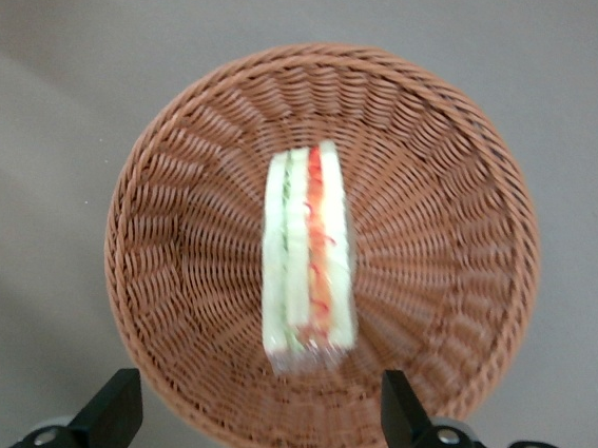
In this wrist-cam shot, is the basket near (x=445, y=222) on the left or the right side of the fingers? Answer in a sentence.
For the basket, it's right.
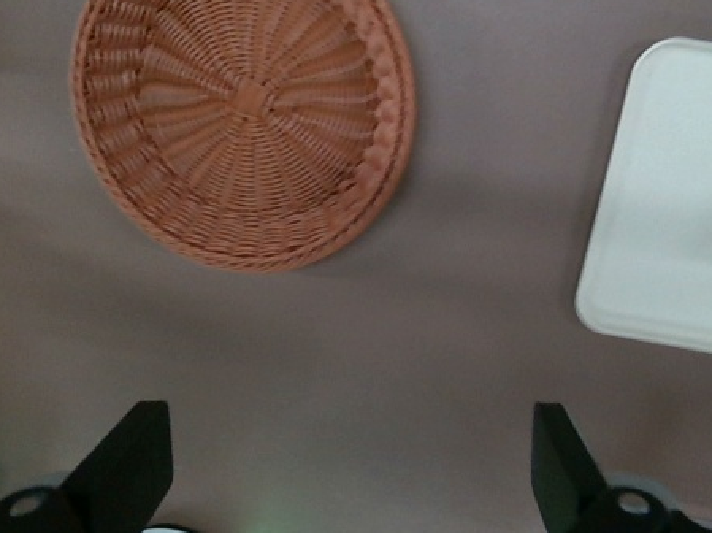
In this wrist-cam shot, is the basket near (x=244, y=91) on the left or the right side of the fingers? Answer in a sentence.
For the basket, it's left.
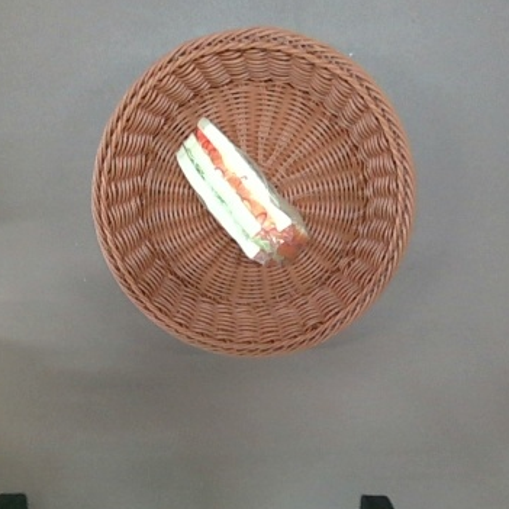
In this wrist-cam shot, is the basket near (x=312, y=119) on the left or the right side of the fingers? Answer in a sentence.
For the basket, it's right.
